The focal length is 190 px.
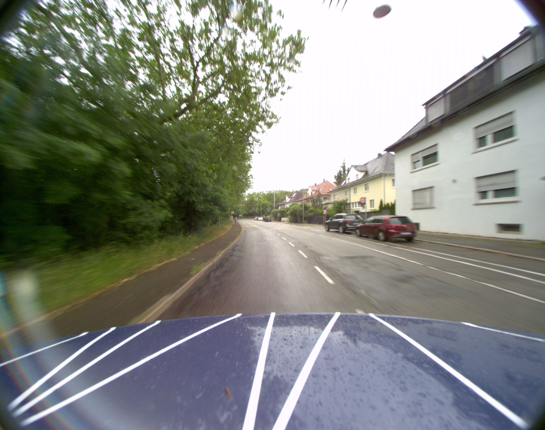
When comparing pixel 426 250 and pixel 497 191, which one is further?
pixel 497 191

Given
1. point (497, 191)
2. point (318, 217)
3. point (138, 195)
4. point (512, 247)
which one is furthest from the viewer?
point (318, 217)

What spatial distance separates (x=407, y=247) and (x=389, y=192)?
72.9 feet

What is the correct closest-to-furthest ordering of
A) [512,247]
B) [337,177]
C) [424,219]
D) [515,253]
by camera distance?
[515,253]
[512,247]
[424,219]
[337,177]

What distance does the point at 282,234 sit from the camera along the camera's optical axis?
1706 cm

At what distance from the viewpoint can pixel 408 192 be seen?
52.2ft

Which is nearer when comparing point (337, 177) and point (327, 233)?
point (327, 233)

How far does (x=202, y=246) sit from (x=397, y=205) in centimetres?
1666

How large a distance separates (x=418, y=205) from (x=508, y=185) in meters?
5.59

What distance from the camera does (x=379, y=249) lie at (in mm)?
8839

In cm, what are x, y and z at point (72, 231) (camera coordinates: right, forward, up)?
(-729, 693, -51)

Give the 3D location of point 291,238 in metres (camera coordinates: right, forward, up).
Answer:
(1.29, 13.69, -1.54)

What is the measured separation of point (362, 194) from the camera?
3335 centimetres

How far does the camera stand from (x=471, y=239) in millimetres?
10311

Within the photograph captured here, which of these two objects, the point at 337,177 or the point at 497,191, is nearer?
the point at 497,191

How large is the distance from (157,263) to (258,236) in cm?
1027

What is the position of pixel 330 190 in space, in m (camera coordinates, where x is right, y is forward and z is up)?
(13.90, 46.70, 6.47)

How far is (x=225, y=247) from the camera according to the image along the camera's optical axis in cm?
1001

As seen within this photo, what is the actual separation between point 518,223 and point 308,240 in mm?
10020

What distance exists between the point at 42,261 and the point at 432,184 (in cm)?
1958

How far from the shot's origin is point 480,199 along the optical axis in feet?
35.7

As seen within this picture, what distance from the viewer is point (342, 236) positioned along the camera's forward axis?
14146mm

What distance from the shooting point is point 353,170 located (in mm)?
37421
